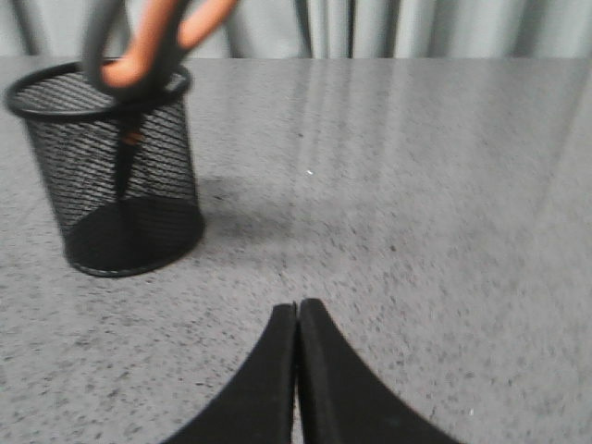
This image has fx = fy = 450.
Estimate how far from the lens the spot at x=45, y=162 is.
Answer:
22.1 centimetres
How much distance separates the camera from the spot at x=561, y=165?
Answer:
35.1 centimetres
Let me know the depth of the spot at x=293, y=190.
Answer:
32.7 centimetres
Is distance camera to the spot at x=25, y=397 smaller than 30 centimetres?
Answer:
yes
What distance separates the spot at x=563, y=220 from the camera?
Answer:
28.8 centimetres
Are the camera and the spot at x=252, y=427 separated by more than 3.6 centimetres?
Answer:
yes
